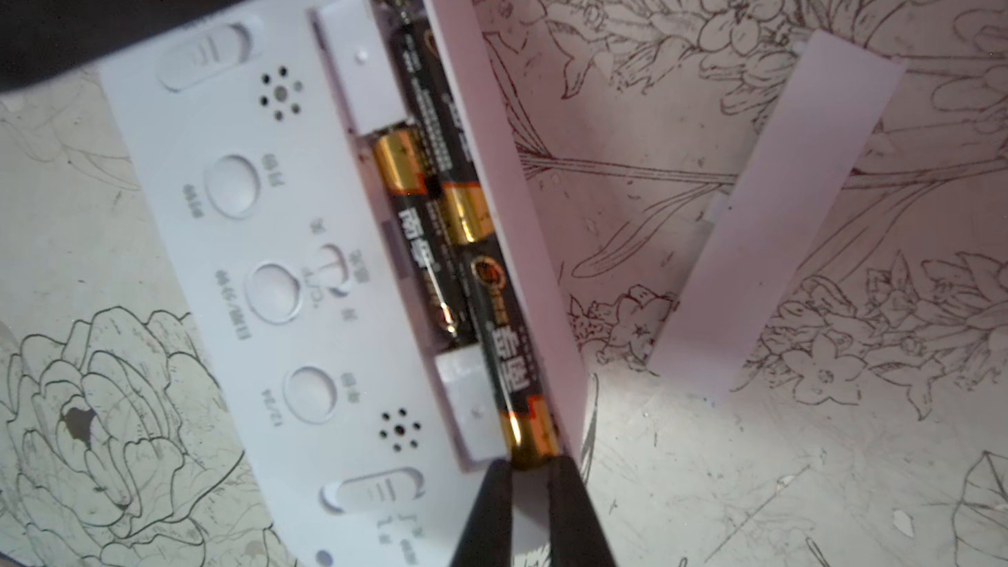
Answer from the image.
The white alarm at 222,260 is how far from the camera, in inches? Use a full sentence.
The white alarm at 222,260 lies at roughly 4.0in from the camera.
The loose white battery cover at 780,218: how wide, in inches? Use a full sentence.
The loose white battery cover at 780,218 is approximately 1.0in in width.
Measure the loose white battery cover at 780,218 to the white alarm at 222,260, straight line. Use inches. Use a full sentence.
The distance separating the loose white battery cover at 780,218 and the white alarm at 222,260 is roughly 5.4in.
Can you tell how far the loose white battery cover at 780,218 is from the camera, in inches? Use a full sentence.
In this image, the depth of the loose white battery cover at 780,218 is roughly 4.9in.
